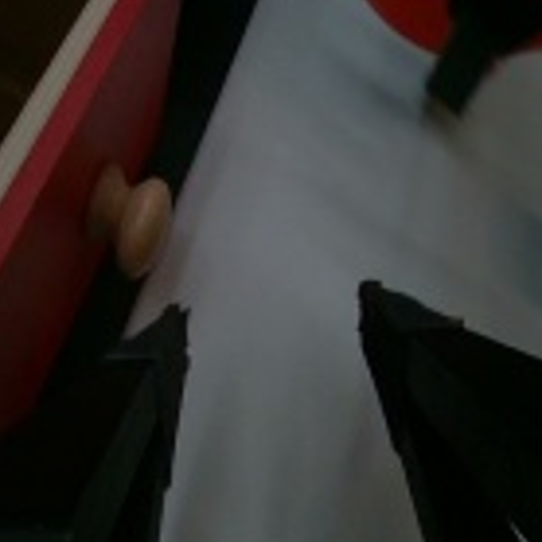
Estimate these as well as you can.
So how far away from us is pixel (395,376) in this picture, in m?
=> 0.126 meters.
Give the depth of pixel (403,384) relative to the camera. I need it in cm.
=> 12.2 centimeters.
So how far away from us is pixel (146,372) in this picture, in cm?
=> 10.8 centimeters.
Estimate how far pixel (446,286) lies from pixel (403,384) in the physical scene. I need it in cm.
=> 14.2 centimeters.
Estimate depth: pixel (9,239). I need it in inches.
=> 4.4 inches.
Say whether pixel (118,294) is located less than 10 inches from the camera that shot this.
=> Yes.
